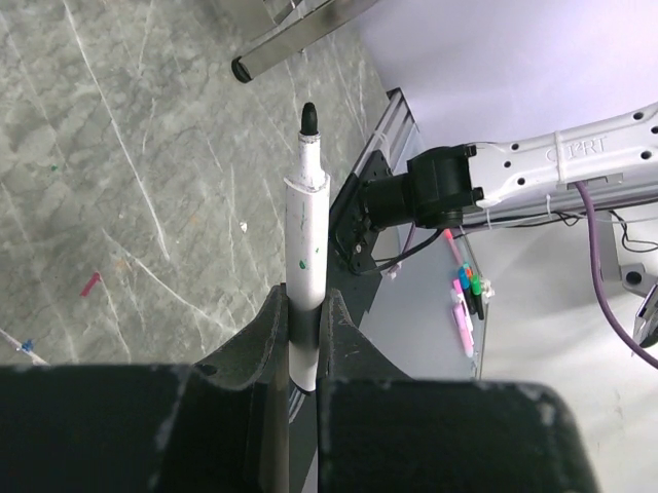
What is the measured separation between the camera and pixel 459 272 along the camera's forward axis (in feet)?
2.69

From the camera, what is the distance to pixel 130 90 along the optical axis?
280mm

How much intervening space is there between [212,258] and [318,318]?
0.20m

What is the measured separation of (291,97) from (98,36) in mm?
208

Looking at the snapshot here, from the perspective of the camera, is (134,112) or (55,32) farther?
(134,112)

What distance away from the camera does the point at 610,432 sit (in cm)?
127.8

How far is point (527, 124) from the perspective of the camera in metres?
0.68

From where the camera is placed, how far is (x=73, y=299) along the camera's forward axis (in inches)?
9.08

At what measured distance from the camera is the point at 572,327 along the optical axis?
106.2 cm

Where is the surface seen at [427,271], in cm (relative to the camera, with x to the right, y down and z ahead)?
(16.9, 3.8, 68.3)

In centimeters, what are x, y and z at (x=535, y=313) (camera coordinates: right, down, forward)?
(55.5, 17.3, 106.9)

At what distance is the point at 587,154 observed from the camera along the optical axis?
0.37 metres

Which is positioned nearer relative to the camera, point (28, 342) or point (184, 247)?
point (28, 342)

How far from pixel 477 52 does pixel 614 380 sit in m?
1.03

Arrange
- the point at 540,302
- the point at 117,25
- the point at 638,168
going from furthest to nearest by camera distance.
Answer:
the point at 540,302 > the point at 638,168 > the point at 117,25

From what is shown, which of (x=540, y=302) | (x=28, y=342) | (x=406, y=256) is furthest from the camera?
(x=540, y=302)

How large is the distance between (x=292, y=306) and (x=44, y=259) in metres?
0.17

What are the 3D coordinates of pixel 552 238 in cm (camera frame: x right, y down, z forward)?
(51.4, -2.4, 91.3)

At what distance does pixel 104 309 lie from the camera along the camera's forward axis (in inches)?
9.61

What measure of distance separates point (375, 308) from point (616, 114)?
1.650 ft

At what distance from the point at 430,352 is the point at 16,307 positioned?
1.838 feet

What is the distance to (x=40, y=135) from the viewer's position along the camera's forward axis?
22.9 centimetres

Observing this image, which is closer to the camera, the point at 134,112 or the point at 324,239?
the point at 324,239
